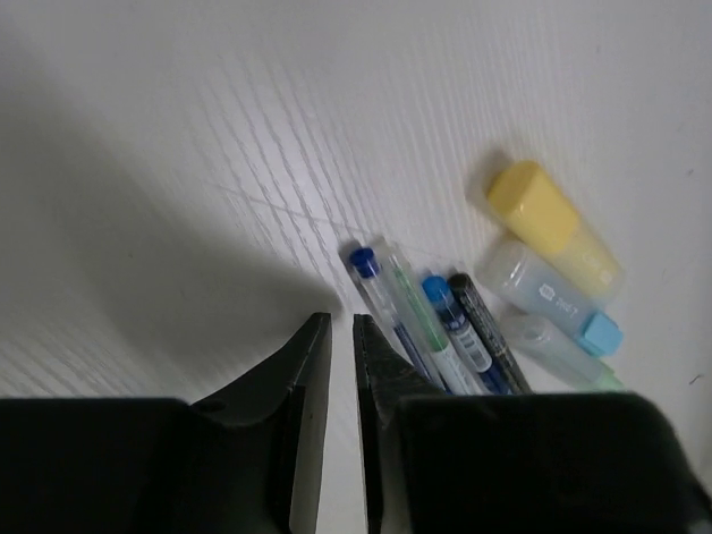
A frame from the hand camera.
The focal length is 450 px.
- Compute the depth of the point at 254,179 in camera coordinates. (in cm)
- Approx. 12.2 cm.
- As seen in the photo, which lies farther from the camera: the point at 695,60 or the point at 369,160?
- The point at 695,60.
- what's the real distance the point at 325,175 to the point at 331,157
(in cm)
- Approx. 0.6 cm.
